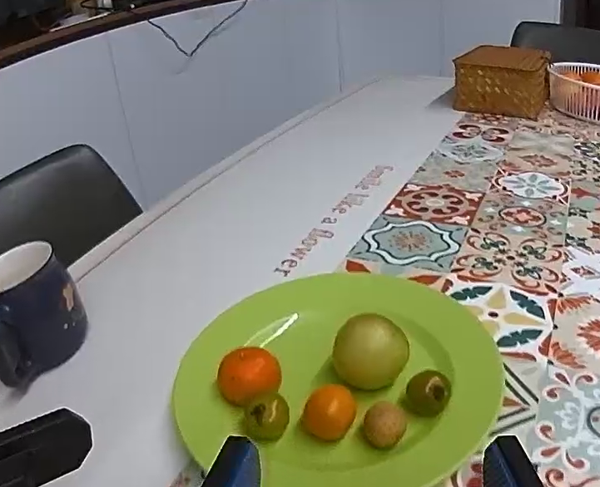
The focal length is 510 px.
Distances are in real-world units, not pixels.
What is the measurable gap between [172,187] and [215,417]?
1129 mm

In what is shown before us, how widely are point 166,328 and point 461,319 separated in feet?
0.801

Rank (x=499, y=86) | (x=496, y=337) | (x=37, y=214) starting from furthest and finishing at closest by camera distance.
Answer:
1. (x=499, y=86)
2. (x=37, y=214)
3. (x=496, y=337)

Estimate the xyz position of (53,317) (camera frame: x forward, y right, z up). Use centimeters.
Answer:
(38.6, -20.5, -5.4)

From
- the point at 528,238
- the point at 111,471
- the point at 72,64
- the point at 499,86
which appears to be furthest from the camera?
the point at 72,64

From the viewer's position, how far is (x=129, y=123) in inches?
47.38

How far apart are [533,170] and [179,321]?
0.483 metres

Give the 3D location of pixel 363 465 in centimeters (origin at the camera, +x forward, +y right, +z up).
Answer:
(27.4, 3.4, -12.8)

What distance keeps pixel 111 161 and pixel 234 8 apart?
0.625 meters

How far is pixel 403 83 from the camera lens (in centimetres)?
112.2

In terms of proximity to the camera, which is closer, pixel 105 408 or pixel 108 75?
pixel 105 408

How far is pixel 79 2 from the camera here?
4.315 feet

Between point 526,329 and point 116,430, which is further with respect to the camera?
point 526,329

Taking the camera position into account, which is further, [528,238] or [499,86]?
[499,86]

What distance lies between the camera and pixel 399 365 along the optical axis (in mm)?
312

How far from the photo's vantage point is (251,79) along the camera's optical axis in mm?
1582

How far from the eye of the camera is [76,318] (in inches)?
16.12

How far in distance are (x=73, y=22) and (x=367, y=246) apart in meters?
1.207

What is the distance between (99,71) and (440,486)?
3.730 feet

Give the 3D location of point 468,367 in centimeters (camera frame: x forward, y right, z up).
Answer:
(31.8, 11.1, -8.1)

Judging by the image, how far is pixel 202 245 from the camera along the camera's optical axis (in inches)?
21.64

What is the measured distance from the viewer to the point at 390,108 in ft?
3.077

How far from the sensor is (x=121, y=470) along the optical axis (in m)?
0.301
